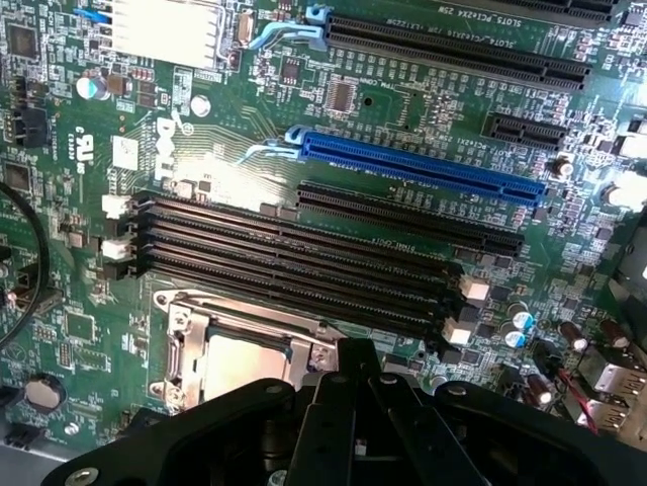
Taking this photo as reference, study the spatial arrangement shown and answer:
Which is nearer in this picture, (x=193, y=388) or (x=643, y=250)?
(x=643, y=250)

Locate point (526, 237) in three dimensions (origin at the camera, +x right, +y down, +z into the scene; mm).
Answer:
(82, -4, 159)

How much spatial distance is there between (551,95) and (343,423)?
5.20 inches

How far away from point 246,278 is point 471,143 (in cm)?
11.0

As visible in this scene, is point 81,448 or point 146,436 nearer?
point 146,436

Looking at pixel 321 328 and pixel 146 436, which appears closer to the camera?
pixel 146 436

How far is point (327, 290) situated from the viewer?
0.174 meters

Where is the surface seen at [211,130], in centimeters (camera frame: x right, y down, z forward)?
(-4.5, -4.8, 16.2)

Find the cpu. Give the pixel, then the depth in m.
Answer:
(244, 368), 0.190 m

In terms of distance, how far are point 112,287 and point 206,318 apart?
5.3 centimetres

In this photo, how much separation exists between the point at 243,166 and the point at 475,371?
0.452 feet

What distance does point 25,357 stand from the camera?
0.220 meters

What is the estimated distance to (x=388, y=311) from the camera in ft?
0.576

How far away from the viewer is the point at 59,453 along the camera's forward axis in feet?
0.773

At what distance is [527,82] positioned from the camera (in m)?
0.140

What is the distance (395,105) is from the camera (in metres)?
0.149

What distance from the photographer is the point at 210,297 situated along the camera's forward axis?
0.187 metres

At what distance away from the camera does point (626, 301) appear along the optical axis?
0.159 metres
